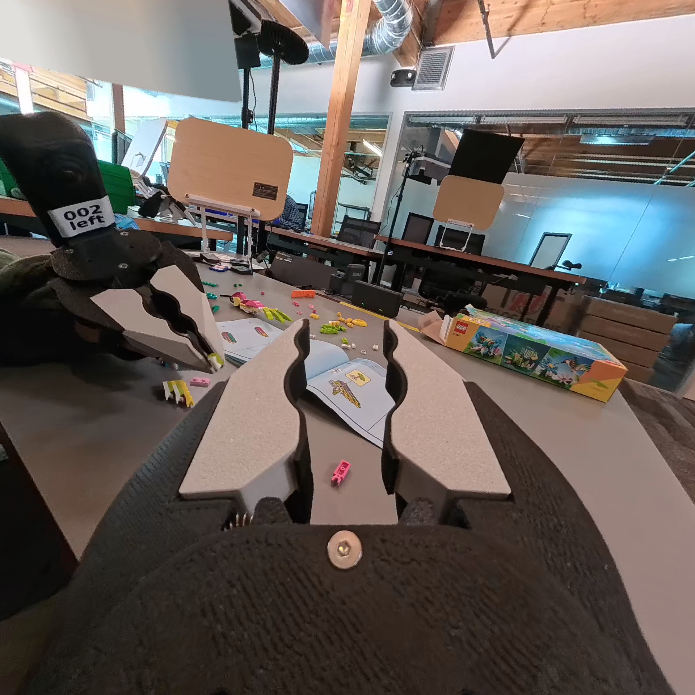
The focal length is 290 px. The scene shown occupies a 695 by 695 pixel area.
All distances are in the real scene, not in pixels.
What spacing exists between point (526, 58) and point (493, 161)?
9.108ft

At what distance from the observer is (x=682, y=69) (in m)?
2.488

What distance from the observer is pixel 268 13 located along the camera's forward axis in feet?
12.069

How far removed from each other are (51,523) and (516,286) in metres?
1.899

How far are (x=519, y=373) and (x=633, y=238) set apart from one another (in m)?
3.724

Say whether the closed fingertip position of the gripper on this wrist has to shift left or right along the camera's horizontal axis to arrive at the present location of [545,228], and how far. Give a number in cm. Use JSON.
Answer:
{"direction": "right", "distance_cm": 222.7}

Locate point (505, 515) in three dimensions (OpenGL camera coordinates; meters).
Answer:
(0.032, -0.034, -0.059)

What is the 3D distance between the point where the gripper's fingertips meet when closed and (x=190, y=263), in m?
0.169

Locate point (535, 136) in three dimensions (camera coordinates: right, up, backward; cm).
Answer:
(212.3, 238.0, -329.2)

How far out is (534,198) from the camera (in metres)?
3.283

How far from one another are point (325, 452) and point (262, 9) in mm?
4856

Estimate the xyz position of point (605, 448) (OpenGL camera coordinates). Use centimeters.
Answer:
(28.8, -11.3, -32.6)

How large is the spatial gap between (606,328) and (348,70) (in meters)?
3.722

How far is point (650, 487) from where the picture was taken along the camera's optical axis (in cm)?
27.7

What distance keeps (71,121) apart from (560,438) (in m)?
0.497

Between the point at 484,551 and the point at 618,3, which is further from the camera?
the point at 618,3

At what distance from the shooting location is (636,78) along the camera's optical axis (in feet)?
8.638

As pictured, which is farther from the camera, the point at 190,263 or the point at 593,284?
the point at 593,284

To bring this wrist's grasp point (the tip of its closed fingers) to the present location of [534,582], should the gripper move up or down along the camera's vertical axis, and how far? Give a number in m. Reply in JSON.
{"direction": "down", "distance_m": 0.051}

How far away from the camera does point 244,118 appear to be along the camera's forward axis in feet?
3.241

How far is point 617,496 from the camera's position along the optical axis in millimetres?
253

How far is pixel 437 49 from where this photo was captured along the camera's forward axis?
133.26 inches

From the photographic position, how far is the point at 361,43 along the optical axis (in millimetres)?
2737

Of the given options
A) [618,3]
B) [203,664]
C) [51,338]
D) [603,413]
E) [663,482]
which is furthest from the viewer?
[618,3]

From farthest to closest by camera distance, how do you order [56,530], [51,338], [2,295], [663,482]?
[663,482] → [51,338] → [2,295] → [56,530]

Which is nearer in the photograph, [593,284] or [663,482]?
[663,482]

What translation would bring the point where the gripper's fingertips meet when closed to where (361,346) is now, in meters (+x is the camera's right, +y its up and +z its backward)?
(0.023, -0.013, -0.319)
